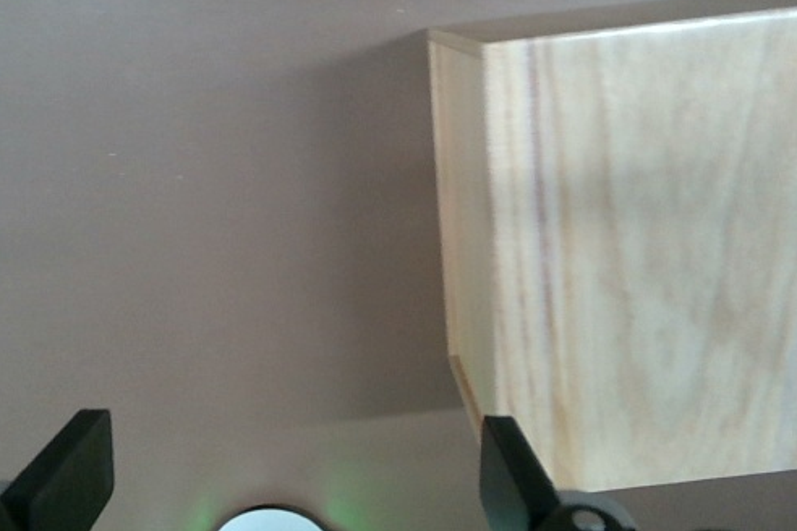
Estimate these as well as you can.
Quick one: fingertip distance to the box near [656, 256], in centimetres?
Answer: 33.5 cm.
